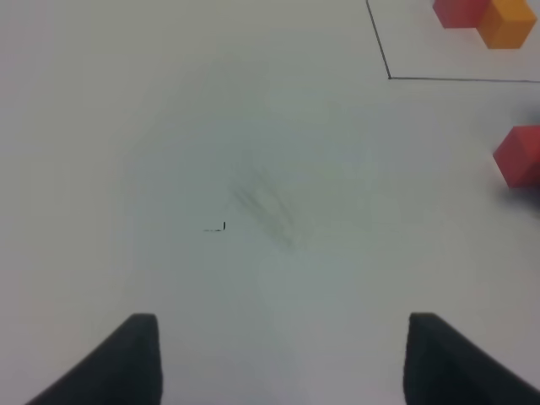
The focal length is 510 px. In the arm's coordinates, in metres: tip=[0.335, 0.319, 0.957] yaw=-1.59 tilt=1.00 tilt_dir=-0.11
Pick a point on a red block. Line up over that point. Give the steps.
Red block: pixel (516, 156)
Going straight down, the gripper lands: below the picture
Error right in the picture ~ 0.248 m
Error up in the picture ~ 0.250 m
Picture right, in the arm's axes = (cos(yaw), sin(yaw)) = (cos(-1.59), sin(-1.59)) = (-0.019, -1.000)
Picture up, in the arm's axes = (-sin(yaw), cos(yaw)) = (1.000, -0.019)
Move = error right * picture right + error up * picture up = 0.248 * (-0.019, -1.000) + 0.250 * (1.000, -0.019) = (0.245, -0.253) m
Goal = tip + move = (0.335, 0.319) + (0.245, -0.253) = (0.580, 0.066) m
Length of the move = sqrt(0.245**2 + (-0.253)**2) = 0.352 m
Lined up to begin with (within 0.02 m)? 0.352 >= 0.02, so no
